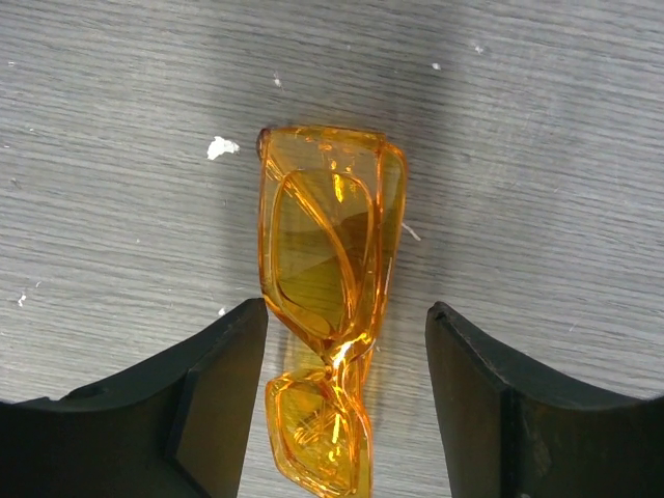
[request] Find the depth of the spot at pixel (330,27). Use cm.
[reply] 12.1 cm.
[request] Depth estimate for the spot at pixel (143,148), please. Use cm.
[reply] 14.3 cm.
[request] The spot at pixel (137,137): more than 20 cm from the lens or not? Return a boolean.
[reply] False
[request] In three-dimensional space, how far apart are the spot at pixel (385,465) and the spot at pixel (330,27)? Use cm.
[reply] 18.2 cm.
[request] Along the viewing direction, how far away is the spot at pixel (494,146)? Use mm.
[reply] 132 mm.
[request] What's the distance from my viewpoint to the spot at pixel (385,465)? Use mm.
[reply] 205 mm.
